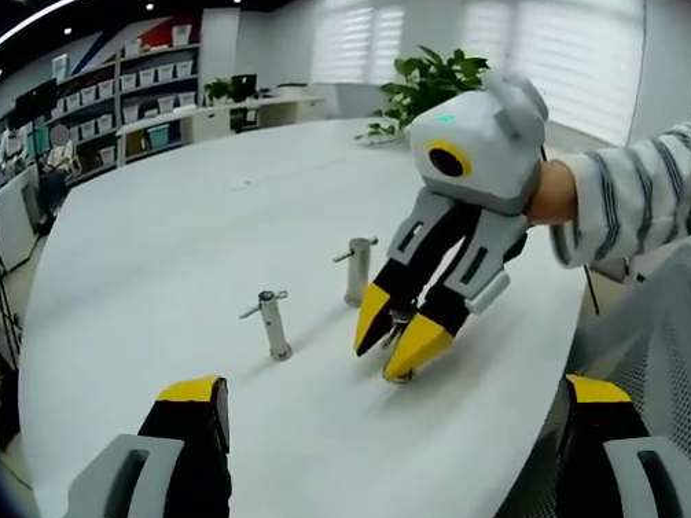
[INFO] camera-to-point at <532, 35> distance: 5 feet.
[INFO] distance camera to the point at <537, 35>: 5 feet.
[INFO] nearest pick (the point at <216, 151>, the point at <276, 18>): The point at <216, 151>.
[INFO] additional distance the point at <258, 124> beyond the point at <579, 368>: 11 feet.
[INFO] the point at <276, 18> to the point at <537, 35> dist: 15 feet.
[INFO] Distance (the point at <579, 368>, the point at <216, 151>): 3 feet.
